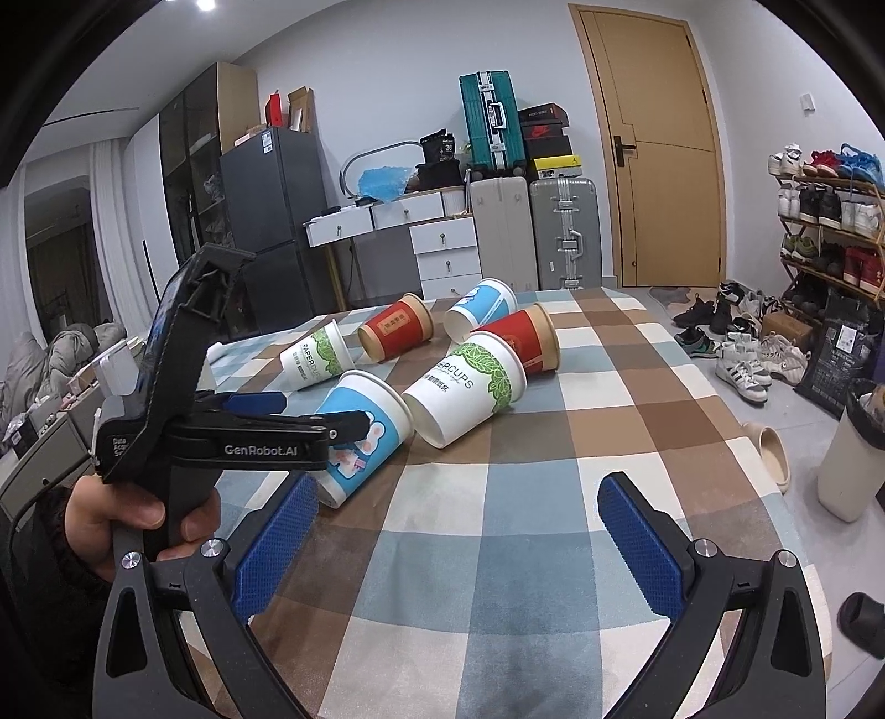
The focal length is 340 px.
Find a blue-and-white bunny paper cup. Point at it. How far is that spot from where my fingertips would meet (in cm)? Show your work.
Where the fingertips would meet: pixel (459, 474), depth ≈ 12.9 cm
Blue-and-white bunny paper cup: pixel (490, 300), depth ≈ 46.2 cm
Ahead = object depth − fingertip depth = 46.2 − 12.9 = 33.3 cm
Right of the fingertips ≈ 4.5 cm
Down from the fingertips ≈ -14.9 cm
Distance = √(ahead² + right² + down²) = √(33.3² + 4.5² + (-14.9)²) = 36.8 cm
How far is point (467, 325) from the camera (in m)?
0.45
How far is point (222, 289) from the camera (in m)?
0.12
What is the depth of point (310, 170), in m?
1.91
